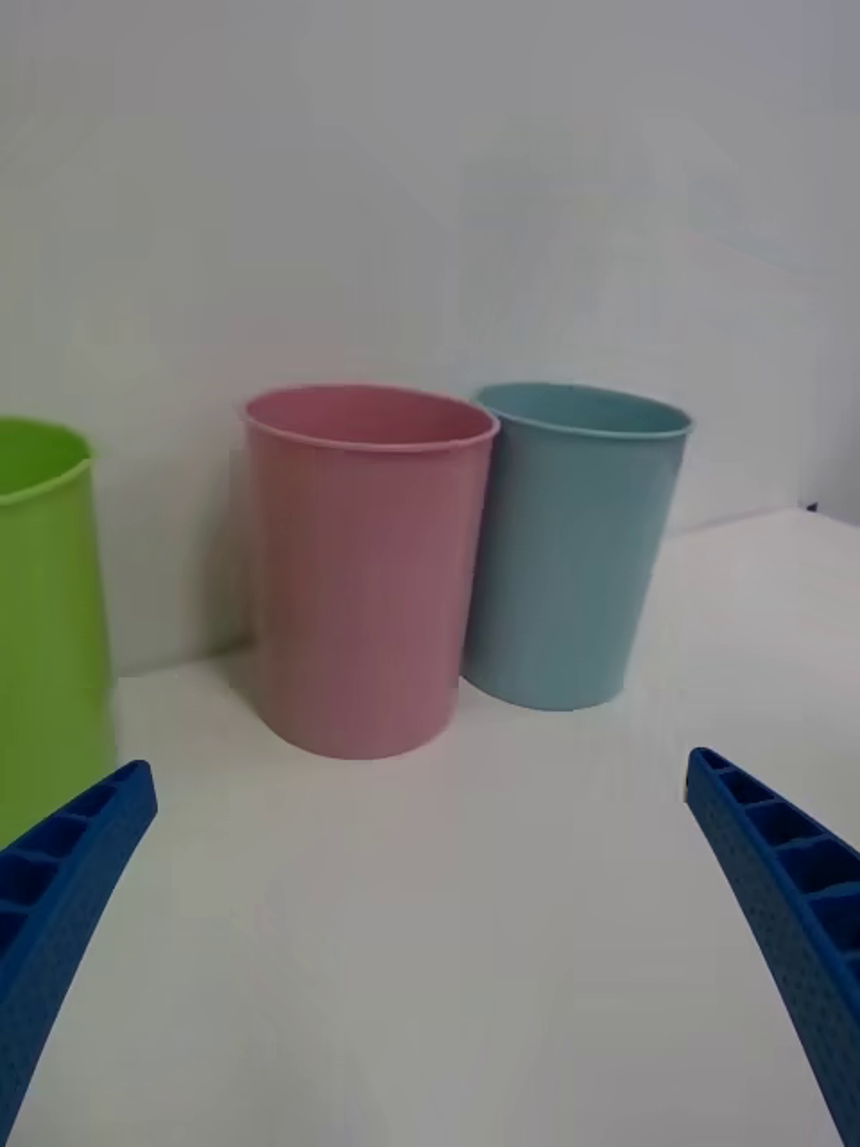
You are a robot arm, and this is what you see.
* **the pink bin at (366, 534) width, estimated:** 0.141 m
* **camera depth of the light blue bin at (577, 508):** 0.474 m
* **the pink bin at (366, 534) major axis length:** 0.267 m
